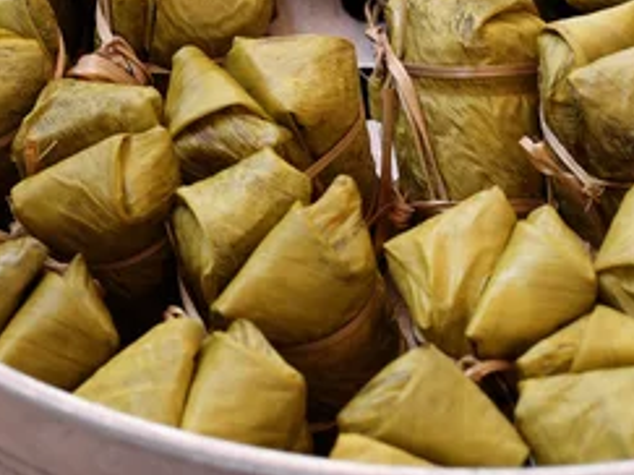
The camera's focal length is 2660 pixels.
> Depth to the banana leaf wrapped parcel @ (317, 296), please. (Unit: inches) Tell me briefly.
35 inches, roughly.
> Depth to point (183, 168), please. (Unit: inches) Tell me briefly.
37 inches, roughly.
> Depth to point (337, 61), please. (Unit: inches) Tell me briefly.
37 inches, roughly.
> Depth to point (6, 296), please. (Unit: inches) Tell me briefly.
35 inches, roughly.
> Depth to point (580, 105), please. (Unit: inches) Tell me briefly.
37 inches, roughly.
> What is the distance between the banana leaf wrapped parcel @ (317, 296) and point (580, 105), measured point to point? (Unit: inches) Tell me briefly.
Somewhere around 5 inches.
